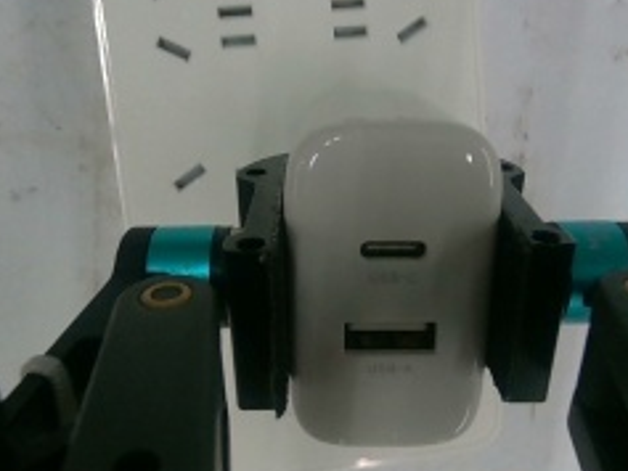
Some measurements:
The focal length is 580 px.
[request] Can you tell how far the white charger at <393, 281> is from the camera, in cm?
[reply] Estimated at 9.1 centimeters.
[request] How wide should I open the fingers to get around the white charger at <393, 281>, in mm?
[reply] Just about 30 millimeters.
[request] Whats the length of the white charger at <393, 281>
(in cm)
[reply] My estimate is 5.4 centimeters.
